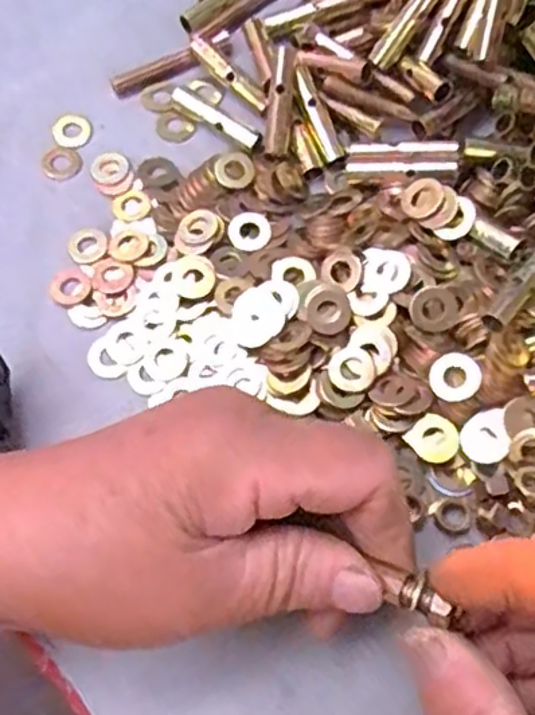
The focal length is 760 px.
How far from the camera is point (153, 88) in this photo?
33.6cm

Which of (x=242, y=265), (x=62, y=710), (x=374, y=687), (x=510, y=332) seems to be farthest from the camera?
(x=62, y=710)

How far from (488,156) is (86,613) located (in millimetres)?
222

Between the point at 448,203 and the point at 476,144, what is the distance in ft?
0.108

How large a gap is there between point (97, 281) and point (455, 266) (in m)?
0.137

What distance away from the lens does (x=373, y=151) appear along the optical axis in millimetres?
316

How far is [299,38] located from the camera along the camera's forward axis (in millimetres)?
339

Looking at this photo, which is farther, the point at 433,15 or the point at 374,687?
the point at 433,15

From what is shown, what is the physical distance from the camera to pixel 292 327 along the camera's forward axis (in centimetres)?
28.4

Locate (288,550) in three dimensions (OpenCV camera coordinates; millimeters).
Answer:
(6, 53, 212)

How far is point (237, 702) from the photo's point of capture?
238 millimetres

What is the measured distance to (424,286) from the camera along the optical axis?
283 mm

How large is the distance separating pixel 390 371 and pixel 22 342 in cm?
13.8

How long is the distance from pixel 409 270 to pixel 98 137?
0.145m

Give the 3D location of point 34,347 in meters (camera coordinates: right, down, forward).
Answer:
(-0.089, -0.004, 0.287)

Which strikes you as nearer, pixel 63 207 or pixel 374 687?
pixel 374 687

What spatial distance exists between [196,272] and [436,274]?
0.298 feet

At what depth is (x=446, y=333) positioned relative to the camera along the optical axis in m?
0.279

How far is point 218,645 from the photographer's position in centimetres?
24.4

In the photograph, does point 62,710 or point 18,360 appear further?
point 62,710

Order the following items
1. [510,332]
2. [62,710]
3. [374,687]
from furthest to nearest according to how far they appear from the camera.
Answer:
[62,710] > [510,332] > [374,687]

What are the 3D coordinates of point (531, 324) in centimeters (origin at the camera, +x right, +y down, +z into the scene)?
(9.4, -1.2, 27.6)

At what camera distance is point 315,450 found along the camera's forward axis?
0.202 metres
